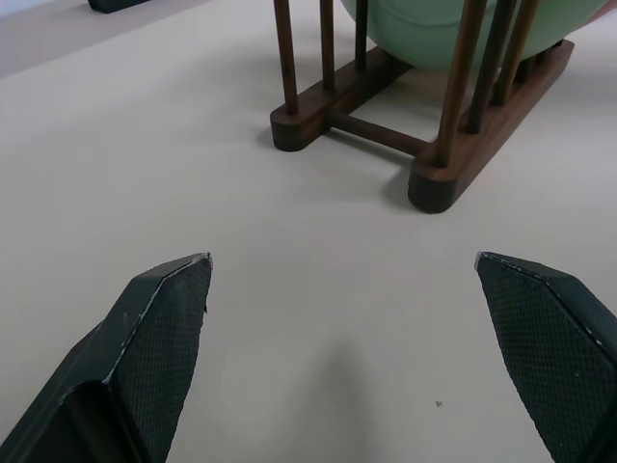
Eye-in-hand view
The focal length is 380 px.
Q1. Relative to the camera, is the spot at pixel (579, 328) nearer than the spot at pixel (321, 107)? Reply YES or NO.
A1. YES

Q2. Looking at this photo, is the spot at pixel (338, 373) or the spot at pixel (473, 198) farther from where the picture was taken? Reply in plain English.
A2. the spot at pixel (473, 198)

Q3. how far is the spot at pixel (321, 107) from the spot at pixel (370, 180) in real life
Reply in plain English.
A3. 2 in or so.

Q4. Can you tell if the spot at pixel (370, 180) is closer to the camera than the spot at pixel (159, 430)? Reply YES or NO.
A4. NO

